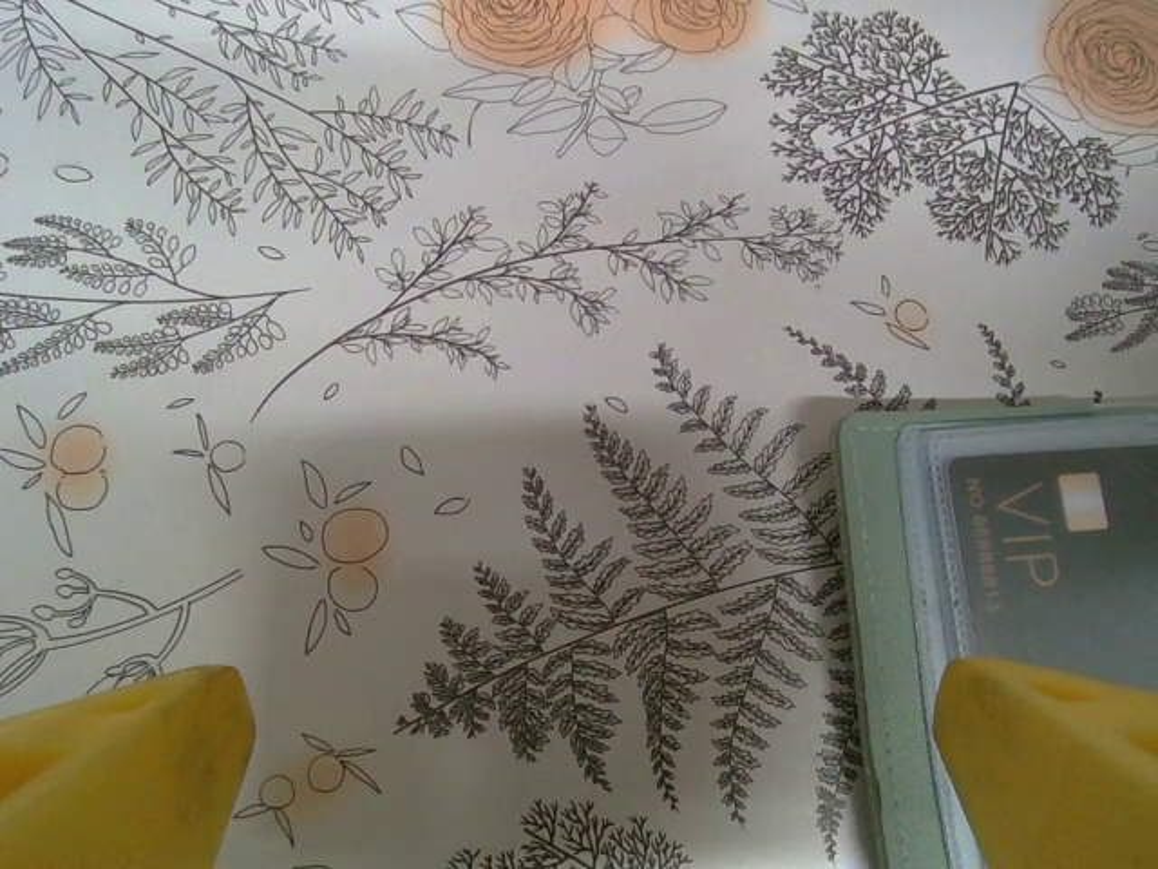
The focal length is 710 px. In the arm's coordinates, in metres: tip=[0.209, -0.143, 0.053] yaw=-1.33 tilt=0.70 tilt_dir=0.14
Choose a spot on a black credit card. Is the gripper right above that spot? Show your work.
Black credit card: at (1055, 525)
Where the gripper would land: (579, 668)
Error right in the image ≈ 0.091 m
Error up in the image ≈ 0.025 m
Image right, in the arm's axes = (cos(yaw), sin(yaw)) = (cos(-1.33), sin(-1.33)) = (0.238, -0.971)
Image up, in the arm's axes = (-sin(yaw), cos(yaw)) = (0.971, 0.238)
Move = error right · image right + error up · image up = 0.091 · (0.238, -0.971) + 0.025 · (0.971, 0.238) = (0.046, -0.082) m
Goal = tip + move = (0.209, -0.143) + (0.046, -0.082) = (0.255, -0.225) m
Distance to move = √(0.046² + (-0.082)²) = 0.094 m
Lined up (within 0.02 m)? 0.094 ≥ 0.02, so no
